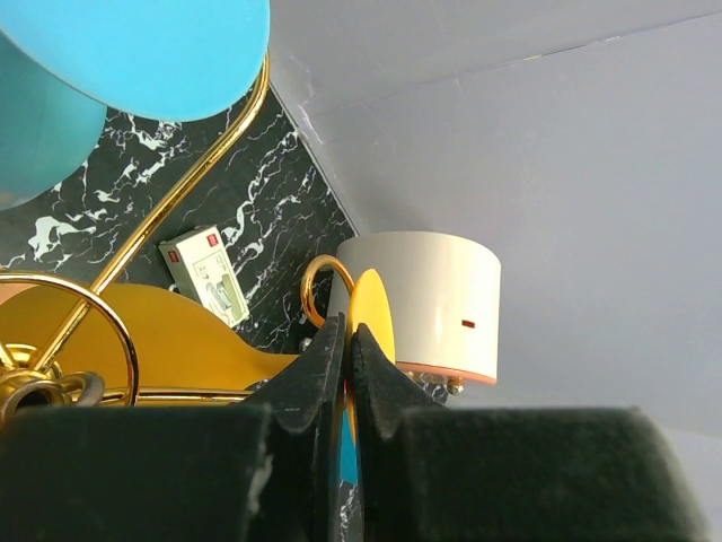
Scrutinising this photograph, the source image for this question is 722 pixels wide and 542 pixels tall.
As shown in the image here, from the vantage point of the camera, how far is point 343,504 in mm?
728

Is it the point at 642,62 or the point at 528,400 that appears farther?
the point at 528,400

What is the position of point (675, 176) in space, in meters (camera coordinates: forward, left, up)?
(0.527, -0.389, 0.118)

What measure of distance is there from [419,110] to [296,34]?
0.19 meters

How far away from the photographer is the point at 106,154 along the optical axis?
1.381 feet

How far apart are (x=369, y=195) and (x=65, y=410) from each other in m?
0.71

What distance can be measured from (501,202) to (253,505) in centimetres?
66.8

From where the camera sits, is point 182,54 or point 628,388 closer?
point 182,54

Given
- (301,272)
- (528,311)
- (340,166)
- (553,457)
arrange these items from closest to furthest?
(553,457), (301,272), (340,166), (528,311)

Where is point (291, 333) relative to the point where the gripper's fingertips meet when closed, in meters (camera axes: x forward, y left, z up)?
(0.479, 0.085, -0.065)

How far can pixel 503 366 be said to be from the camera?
959mm

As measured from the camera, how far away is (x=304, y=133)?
2.163 feet

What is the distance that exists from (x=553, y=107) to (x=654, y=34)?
0.376 ft

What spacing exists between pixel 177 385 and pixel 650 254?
0.67 metres

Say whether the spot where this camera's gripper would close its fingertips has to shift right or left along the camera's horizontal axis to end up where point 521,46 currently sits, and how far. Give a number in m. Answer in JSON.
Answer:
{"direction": "right", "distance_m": 0.189}

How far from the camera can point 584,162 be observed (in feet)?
1.83

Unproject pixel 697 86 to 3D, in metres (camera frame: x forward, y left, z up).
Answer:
(0.451, -0.356, 0.194)

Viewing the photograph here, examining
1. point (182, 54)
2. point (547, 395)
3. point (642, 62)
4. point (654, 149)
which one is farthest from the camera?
point (547, 395)

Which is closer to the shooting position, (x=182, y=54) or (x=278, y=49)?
(x=182, y=54)

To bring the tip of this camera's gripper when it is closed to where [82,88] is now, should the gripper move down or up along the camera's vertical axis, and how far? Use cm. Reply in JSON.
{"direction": "up", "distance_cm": 5.5}

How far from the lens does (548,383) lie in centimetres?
94.2

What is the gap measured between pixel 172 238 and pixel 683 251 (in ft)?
2.15

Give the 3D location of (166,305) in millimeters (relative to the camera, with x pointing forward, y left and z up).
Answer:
(195, 82, -14)

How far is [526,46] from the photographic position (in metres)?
0.48

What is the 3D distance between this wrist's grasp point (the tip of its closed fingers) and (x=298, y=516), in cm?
9.5

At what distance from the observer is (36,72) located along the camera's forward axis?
0.427ft

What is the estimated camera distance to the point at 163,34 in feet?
0.33
